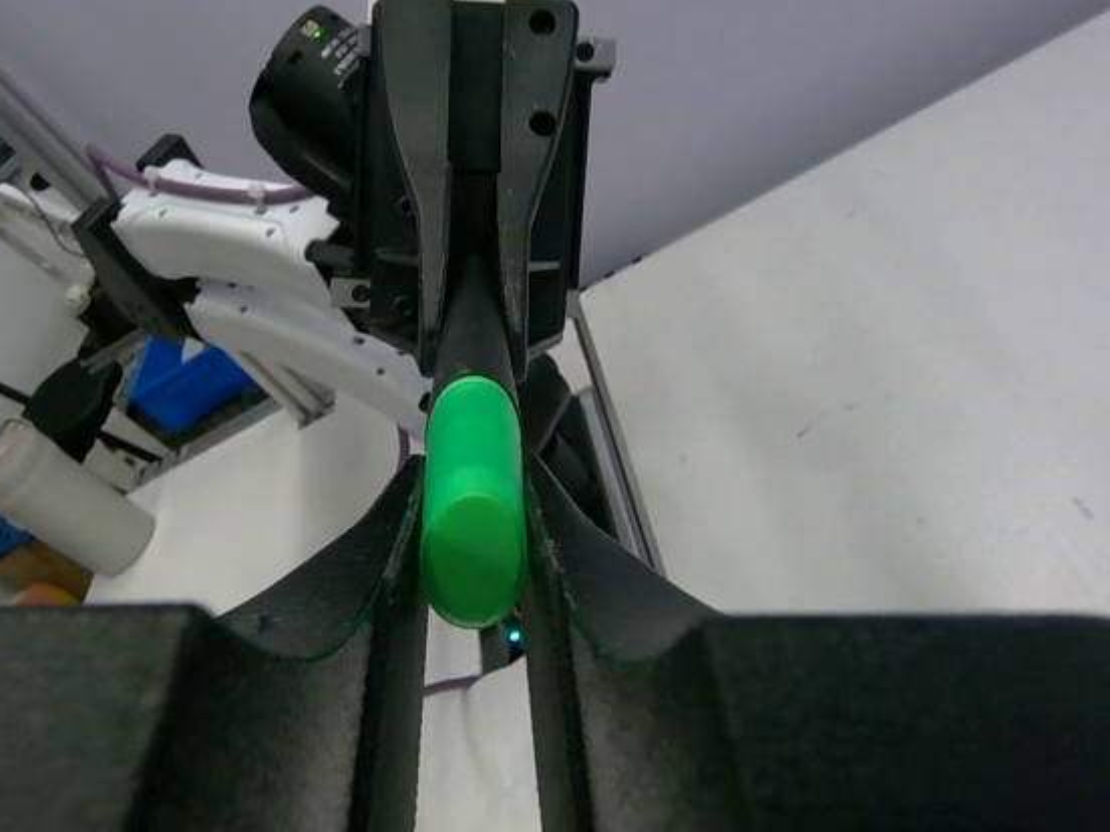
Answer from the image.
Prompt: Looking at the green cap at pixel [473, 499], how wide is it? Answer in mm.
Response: 14

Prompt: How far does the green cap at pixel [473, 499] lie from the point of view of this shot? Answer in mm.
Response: 111

